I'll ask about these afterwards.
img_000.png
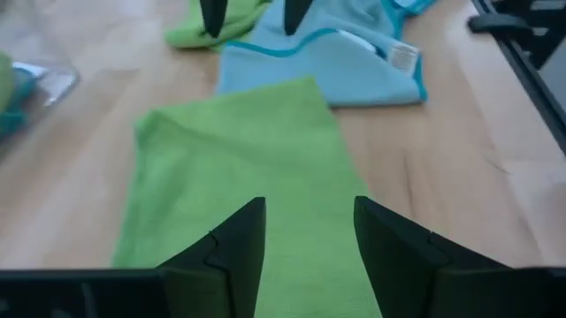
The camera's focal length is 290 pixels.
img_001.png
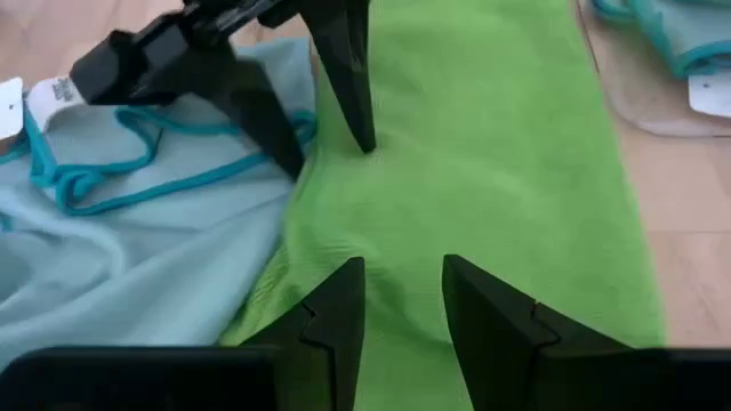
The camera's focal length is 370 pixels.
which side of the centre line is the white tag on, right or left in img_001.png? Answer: right
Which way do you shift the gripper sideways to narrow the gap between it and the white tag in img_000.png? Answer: right
